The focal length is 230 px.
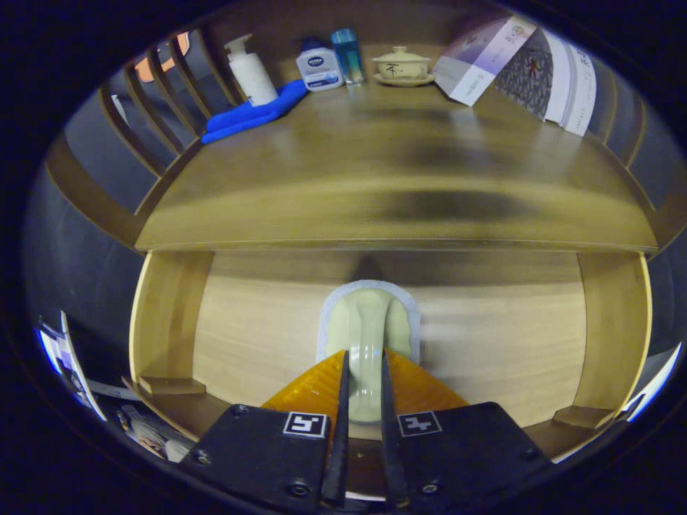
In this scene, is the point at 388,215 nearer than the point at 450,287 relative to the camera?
Yes

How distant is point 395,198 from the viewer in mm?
130

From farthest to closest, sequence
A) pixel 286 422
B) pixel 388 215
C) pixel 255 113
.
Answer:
pixel 255 113 > pixel 388 215 > pixel 286 422

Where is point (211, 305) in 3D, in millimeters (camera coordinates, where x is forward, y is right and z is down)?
(263, -177, 72)

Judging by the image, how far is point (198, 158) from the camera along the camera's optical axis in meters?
0.240

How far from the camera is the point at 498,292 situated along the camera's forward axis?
20.0 cm

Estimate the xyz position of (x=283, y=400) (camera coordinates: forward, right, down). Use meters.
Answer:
(0.077, -0.027, 0.069)

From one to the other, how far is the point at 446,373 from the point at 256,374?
0.658ft

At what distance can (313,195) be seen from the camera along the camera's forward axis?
5.76 inches

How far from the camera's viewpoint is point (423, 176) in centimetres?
13.4

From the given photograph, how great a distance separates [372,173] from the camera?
0.144 metres

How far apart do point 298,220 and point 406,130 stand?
13.1 cm

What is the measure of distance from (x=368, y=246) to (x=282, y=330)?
0.539 feet

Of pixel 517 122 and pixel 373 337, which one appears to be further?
pixel 517 122

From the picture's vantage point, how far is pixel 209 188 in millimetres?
188

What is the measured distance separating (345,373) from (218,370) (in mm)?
219

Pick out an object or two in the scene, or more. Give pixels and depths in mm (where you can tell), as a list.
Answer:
- lidded cup [402, 66]
- blue cloth [250, 114]: 228 mm
- white pump bottle [250, 71]
- open wooden drawer [258, 336]: 232 mm
- pale green packet [367, 332]: 133 mm
- countertop [394, 193]: 132 mm

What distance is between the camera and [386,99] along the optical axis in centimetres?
21.0
